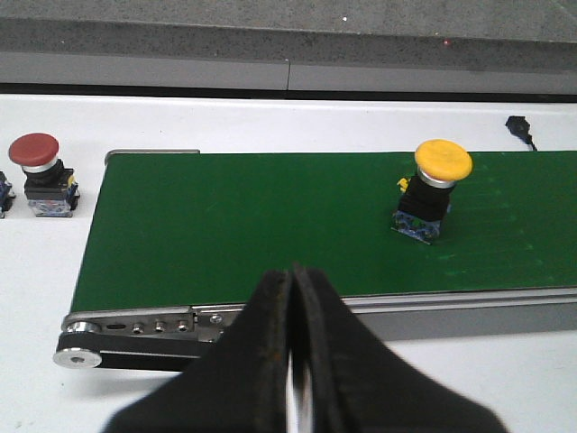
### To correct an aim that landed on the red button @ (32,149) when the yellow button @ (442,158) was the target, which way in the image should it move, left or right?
right

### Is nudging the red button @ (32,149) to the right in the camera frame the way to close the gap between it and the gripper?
yes

